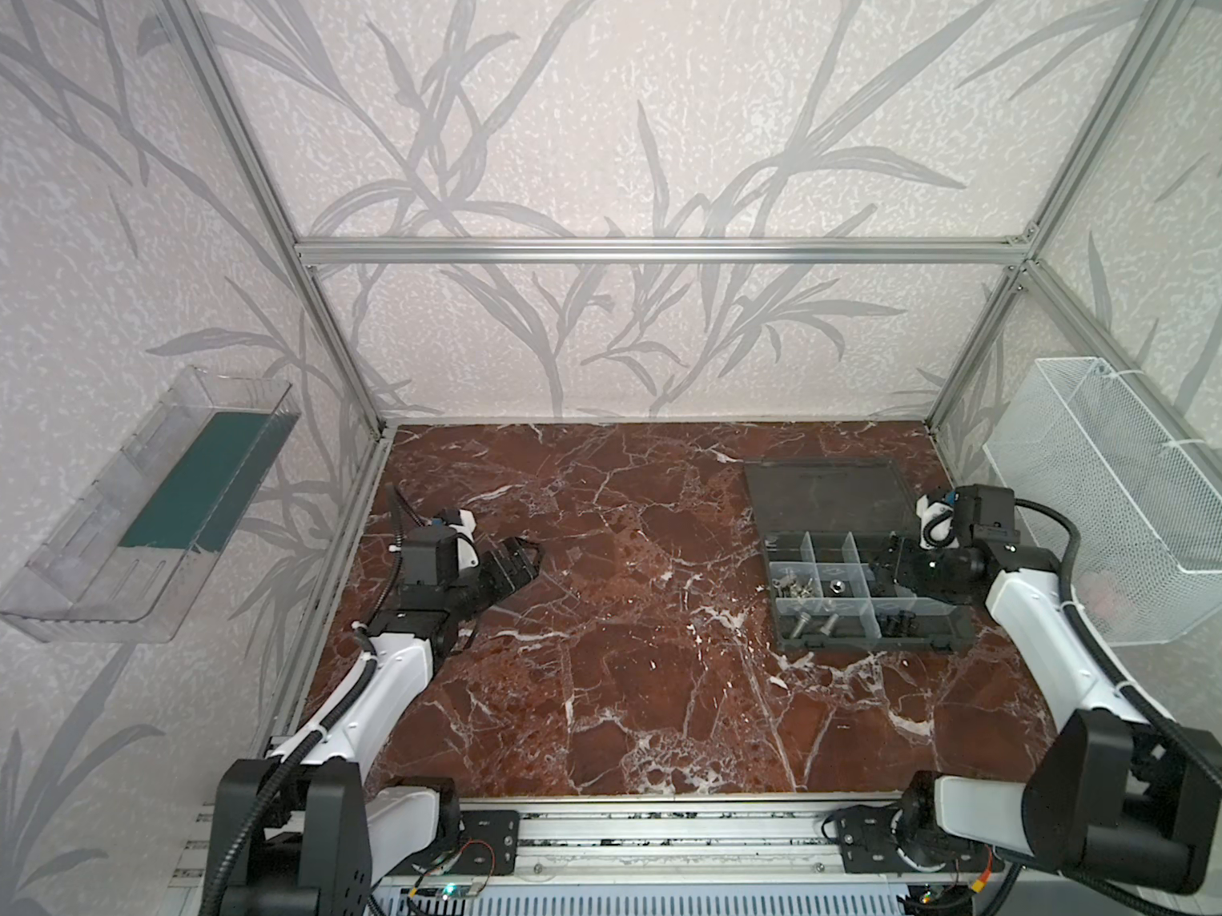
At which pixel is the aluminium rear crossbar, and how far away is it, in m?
(1019, 250), 0.957 m
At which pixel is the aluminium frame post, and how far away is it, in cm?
(1147, 40), 73.6 cm
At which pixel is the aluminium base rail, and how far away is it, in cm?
(567, 837), 76.8 cm
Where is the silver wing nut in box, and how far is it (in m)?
(787, 585), 0.962 m
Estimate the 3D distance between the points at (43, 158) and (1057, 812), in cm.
105.1
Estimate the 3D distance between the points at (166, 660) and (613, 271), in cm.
84.8
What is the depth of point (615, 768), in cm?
81.4
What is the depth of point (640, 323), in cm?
110.4
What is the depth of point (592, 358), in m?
1.166
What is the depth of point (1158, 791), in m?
0.441
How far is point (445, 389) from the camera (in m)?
1.219
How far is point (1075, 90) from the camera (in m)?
0.807
